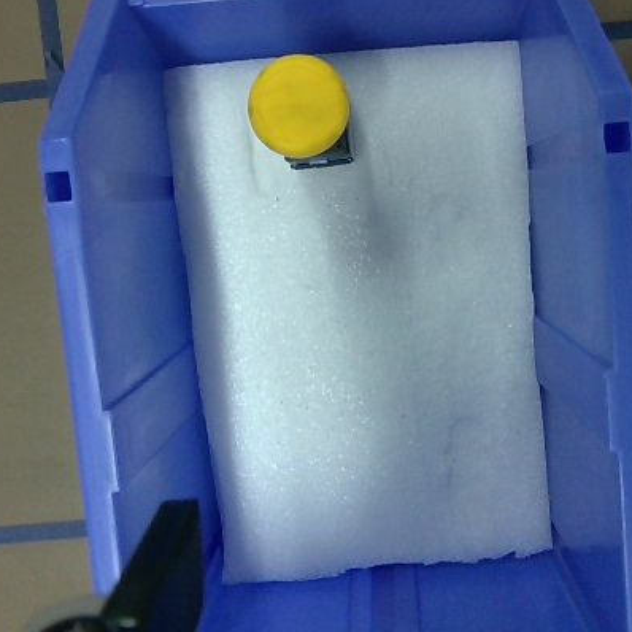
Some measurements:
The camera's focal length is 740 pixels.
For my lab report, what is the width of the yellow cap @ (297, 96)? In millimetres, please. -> My estimate is 37 millimetres.
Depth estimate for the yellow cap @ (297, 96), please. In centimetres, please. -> Close to 27 centimetres.
